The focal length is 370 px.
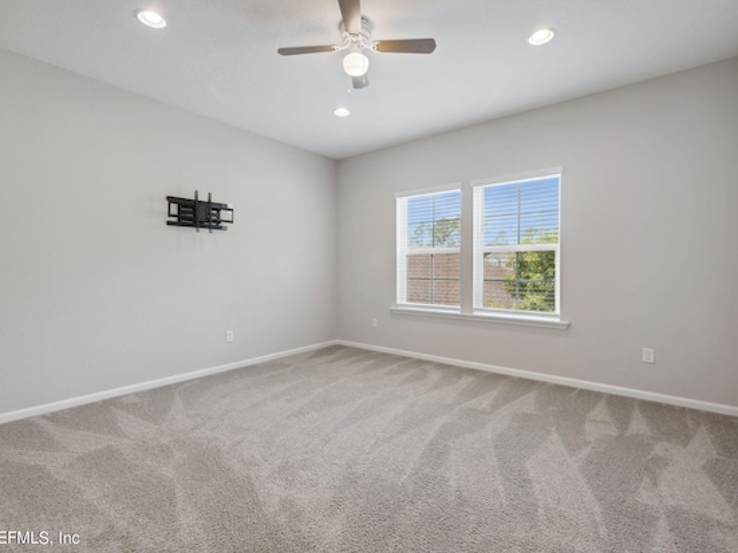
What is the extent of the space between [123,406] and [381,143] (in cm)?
396

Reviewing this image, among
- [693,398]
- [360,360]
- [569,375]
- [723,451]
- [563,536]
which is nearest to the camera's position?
[563,536]

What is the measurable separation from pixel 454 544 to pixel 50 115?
3963 millimetres

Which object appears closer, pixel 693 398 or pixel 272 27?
pixel 272 27

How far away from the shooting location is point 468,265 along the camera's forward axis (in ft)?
13.9

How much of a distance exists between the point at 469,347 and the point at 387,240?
1723 millimetres

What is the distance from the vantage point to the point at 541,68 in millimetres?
2983

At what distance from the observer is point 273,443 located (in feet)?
7.88

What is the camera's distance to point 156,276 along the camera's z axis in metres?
3.50

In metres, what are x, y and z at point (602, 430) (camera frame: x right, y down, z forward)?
(1.64, 1.09, 2.64)

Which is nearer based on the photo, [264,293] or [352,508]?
[352,508]

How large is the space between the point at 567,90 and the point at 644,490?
123 inches

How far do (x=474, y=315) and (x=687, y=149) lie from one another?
2307 mm

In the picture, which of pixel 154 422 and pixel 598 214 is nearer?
pixel 154 422

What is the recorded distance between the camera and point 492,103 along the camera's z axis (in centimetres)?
361

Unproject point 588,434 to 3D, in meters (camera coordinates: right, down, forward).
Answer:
(1.51, 1.09, 2.57)

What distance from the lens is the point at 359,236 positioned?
5.22 meters

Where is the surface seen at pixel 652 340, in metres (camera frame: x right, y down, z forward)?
(2.41, 0.55, 3.19)

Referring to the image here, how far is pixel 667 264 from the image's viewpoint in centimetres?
312

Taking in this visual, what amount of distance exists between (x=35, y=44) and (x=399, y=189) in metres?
3.60

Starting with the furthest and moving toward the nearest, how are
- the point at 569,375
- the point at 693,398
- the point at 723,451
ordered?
the point at 569,375 → the point at 693,398 → the point at 723,451

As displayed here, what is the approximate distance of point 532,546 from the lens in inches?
60.5

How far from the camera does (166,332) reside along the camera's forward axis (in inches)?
141
